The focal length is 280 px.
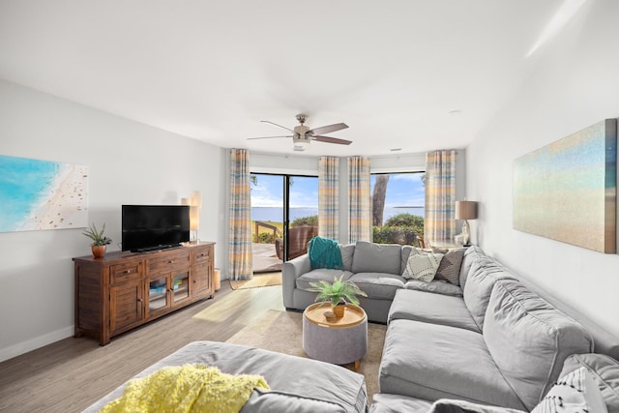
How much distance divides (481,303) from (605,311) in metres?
0.93

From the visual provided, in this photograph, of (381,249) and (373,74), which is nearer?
(373,74)

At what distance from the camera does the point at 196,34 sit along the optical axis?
6.38ft

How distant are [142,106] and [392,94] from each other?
9.38ft

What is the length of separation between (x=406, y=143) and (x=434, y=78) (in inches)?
103

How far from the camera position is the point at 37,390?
2.26m

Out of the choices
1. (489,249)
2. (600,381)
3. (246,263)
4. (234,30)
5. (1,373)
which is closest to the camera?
(600,381)

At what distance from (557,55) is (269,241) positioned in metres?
5.47

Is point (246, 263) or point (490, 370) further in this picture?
point (246, 263)

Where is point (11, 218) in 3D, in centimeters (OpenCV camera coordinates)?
(-286, 11, 271)

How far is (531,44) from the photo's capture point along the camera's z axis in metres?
2.03

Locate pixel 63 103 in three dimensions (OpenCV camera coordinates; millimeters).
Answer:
(-2713, -1140, 3115)

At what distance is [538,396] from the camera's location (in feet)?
4.50

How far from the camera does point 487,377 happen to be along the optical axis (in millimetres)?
1574

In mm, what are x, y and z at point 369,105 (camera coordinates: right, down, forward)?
(695, -1156, 3250)

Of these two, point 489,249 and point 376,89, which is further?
point 489,249

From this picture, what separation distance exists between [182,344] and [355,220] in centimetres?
424

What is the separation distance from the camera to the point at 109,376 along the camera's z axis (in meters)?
2.45

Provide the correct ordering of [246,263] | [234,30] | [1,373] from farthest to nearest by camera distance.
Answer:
[246,263] > [1,373] > [234,30]

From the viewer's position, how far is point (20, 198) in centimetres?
276

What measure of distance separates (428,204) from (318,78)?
416cm

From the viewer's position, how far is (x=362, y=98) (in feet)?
9.93

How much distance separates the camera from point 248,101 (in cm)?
313
